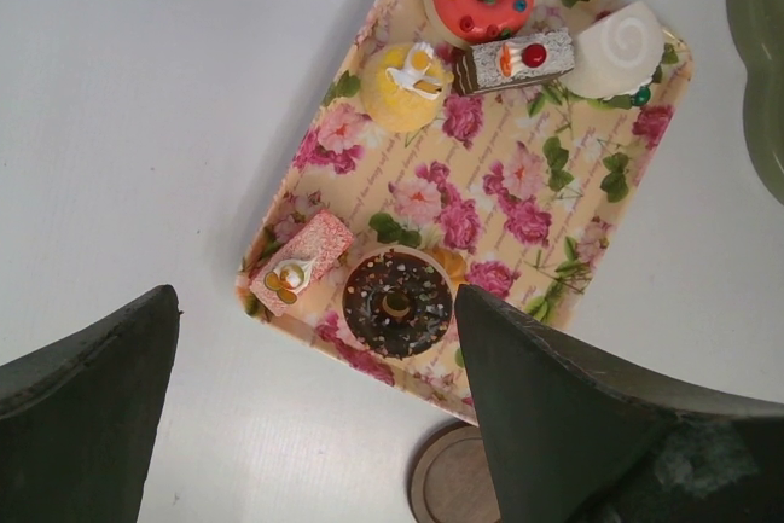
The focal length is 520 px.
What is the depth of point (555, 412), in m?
0.09
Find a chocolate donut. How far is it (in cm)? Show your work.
Pixel: (396, 298)
Endpoints: (362, 262), (433, 345)
Span in the image = √((433 − 362)² + (345 − 262)²) = 109 px
True span ≈ 6.5 cm
Distance from the camera = focal length × true span / span in the image = 520 × 6.5 / 109 = 31.0 cm
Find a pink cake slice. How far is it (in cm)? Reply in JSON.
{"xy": [321, 242], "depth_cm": 30.2}
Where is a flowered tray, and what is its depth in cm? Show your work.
Pixel: (495, 190)
Endpoints: (320, 106), (606, 247)
Span in the image = √((606 − 320)² + (247 − 106)²) = 319 px
True span ≈ 21.5 cm
Distance from the camera = focal length × true span / span in the image = 520 × 21.5 / 319 = 35.0 cm
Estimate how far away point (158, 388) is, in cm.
13.0
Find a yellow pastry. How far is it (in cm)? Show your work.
Pixel: (407, 79)
Endpoints: (361, 88), (449, 88)
Span in the image = 449 − 361 = 88 px
True span ≈ 5.4 cm
Distance from the camera = focal length × true span / span in the image = 520 × 5.4 / 88 = 31.9 cm
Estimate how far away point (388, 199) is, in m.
0.34
